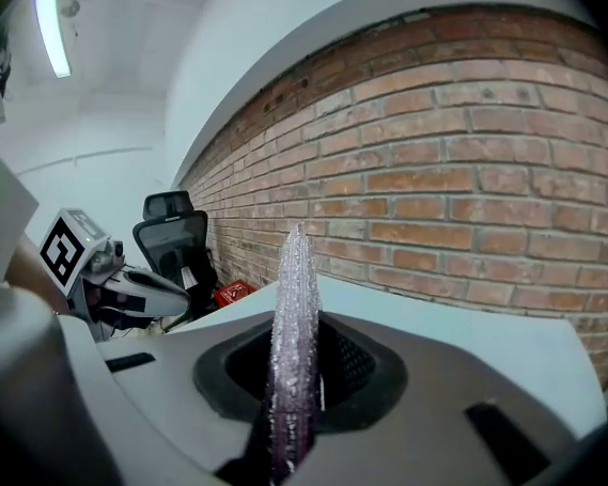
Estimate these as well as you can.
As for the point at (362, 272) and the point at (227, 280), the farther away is the point at (227, 280).
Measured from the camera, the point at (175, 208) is 86 cm away.
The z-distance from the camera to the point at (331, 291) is 43 cm.
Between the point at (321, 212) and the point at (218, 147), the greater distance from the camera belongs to the point at (218, 147).
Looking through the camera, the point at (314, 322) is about 8 cm away.
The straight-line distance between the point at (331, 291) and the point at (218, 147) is 100 cm.
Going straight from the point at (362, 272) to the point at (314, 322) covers 39 cm.
